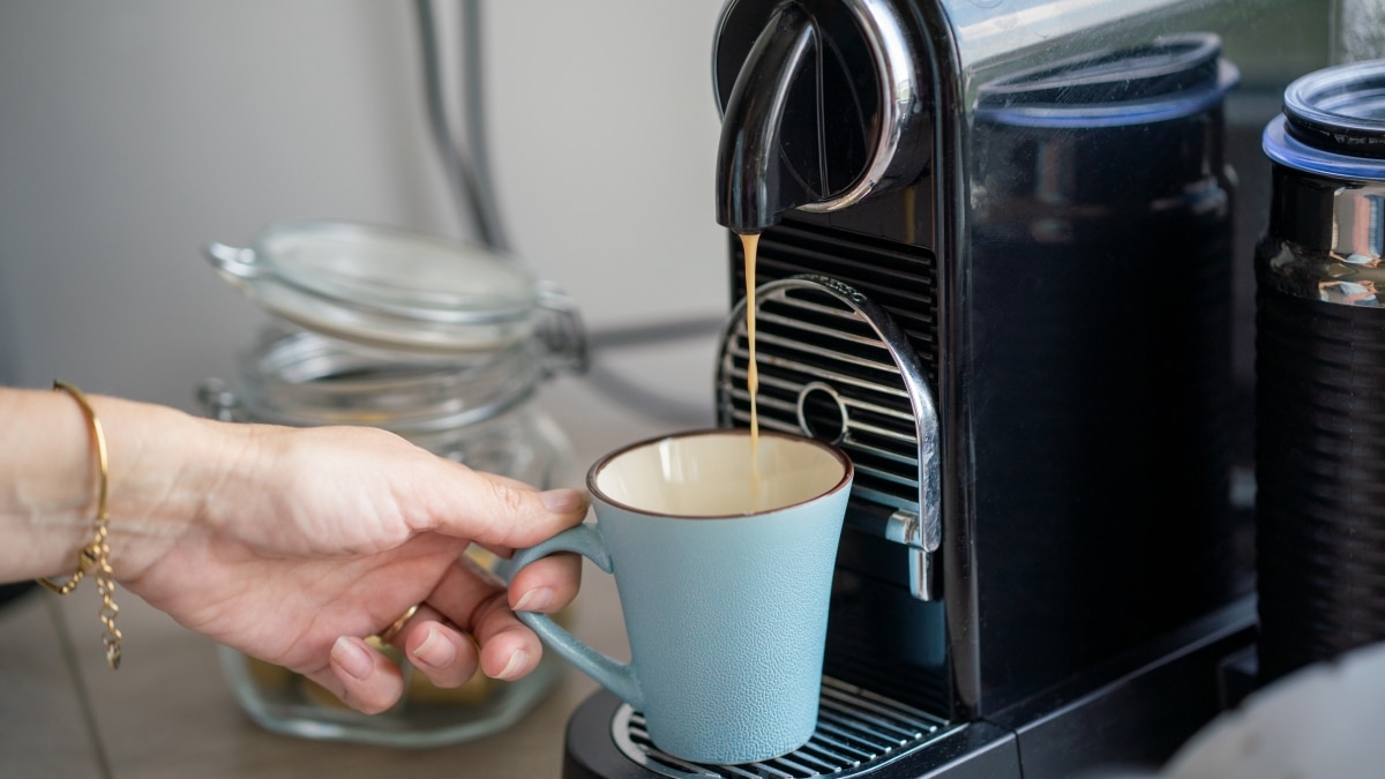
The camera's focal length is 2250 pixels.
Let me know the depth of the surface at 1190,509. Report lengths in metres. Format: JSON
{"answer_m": 0.691}

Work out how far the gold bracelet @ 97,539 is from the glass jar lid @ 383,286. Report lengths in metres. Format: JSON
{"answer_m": 0.179}

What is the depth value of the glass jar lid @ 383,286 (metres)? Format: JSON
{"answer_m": 0.783}

